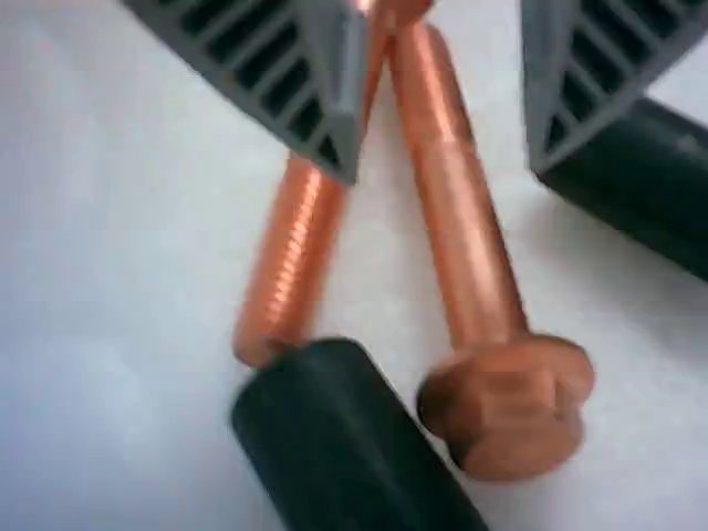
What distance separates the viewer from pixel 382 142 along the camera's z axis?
15.5 centimetres

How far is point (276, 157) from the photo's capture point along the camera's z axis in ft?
0.521

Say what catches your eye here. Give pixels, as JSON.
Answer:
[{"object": "short black cylindrical sleeve", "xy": [331, 454]}, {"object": "copper-coloured flange-head bolt", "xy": [465, 253]}]

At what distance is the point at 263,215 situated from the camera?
16.9 centimetres

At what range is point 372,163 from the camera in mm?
157

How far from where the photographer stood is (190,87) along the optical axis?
0.153 meters

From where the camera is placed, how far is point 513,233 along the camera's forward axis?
6.36 inches
